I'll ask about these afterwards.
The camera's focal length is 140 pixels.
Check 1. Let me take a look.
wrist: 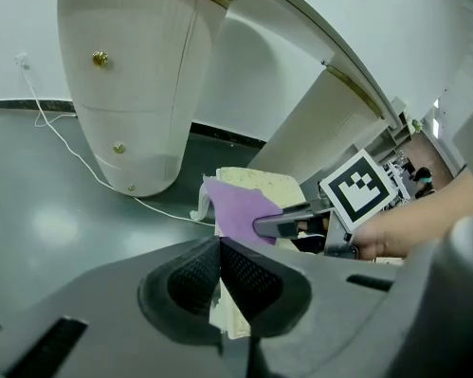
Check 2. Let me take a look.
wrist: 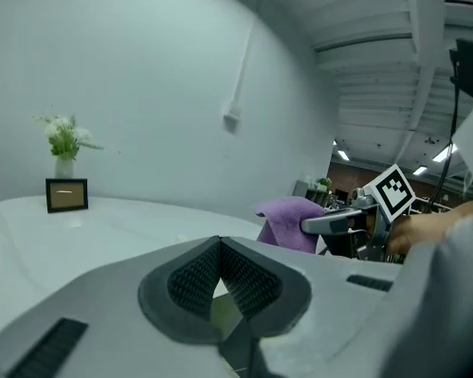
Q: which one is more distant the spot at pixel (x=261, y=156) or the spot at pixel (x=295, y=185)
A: The spot at pixel (x=295, y=185)
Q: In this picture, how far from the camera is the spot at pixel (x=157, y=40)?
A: Approximately 39.0cm
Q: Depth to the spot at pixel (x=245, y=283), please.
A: Approximately 8.7cm
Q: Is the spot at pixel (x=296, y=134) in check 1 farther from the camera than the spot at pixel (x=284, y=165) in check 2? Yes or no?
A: No
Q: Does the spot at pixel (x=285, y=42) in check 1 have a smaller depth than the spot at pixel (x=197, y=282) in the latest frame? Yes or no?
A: No
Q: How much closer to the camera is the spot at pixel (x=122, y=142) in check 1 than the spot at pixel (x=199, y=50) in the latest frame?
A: 26.4cm
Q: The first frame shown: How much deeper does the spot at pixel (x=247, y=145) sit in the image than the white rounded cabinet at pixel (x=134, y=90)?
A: Approximately 87.4cm
